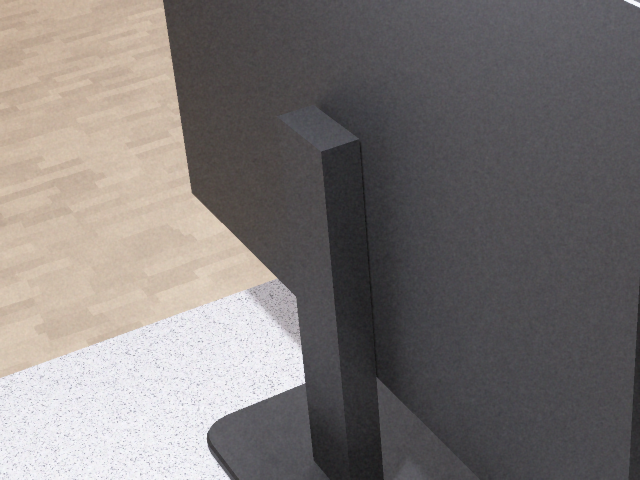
Question: Compared with point (177, 339), is point (194, 8) closer to the camera?
Options: Yes | No
Answer: Yes

Question: Roughly how far is point (177, 339) from point (194, 8) in the actual scene?
Options: 0.44 m | 0.29 m
Answer: 0.29 m

Question: Point (333, 466) from point (177, 13), distance?
Options: 0.08 m | 0.34 m | 0.04 m | 0.17 m
Answer: 0.34 m

Question: what is distance of point (380, 383) to the camera
Options: 1.01 m | 3.17 m | 2.17 m | 1.48 m
Answer: 1.01 m

Question: How far away does point (333, 466) sit from the point where this was shot?
Options: 0.91 m | 0.56 m
Answer: 0.91 m

